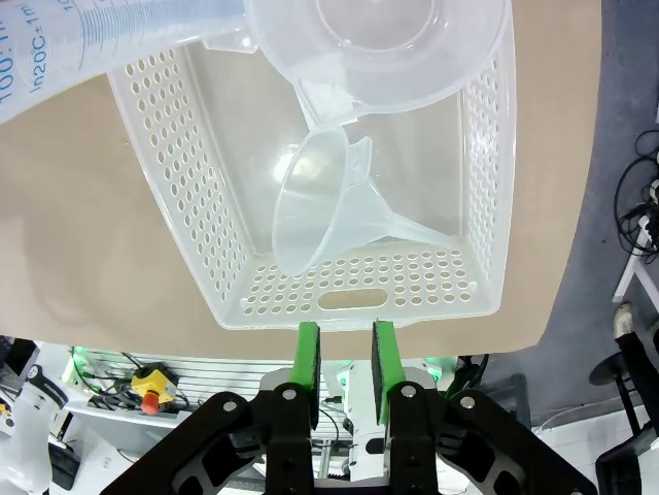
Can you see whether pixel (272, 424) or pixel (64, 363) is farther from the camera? Pixel (64, 363).
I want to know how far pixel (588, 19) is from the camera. 182 mm.
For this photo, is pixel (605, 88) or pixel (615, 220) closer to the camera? Pixel (605, 88).
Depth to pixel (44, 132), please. 272 mm.
